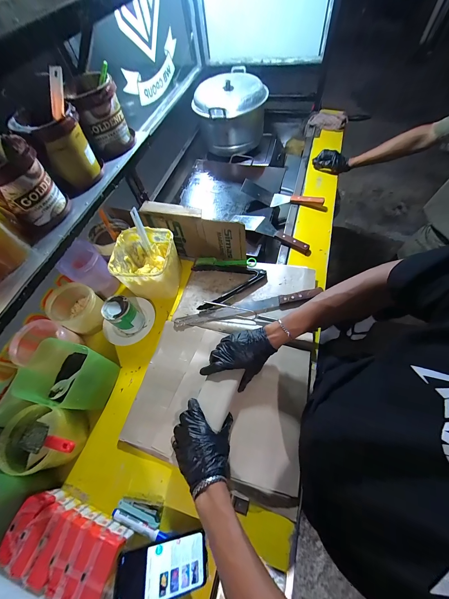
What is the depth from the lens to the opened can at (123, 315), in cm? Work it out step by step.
Edge pixels: (101, 315), (144, 315)
True span parallel to the image plane ≈ 11.7 cm
Span in the image = 144 - 101 = 43 px
Focal length ≈ 230 px
Depth = focal length * true span / span in the image = 230 * 11.7 / 43 = 62.6 cm
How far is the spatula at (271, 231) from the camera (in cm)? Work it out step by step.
Edge pixels: (234, 215), (309, 246)
True span parallel to the image plane ≈ 28.0 cm
Span in the image = sqrt((309 - 234)^2 + (246 - 215)^2) = 81 px
Depth = focal length * true span / span in the image = 230 * 28.0 / 81 = 79.5 cm
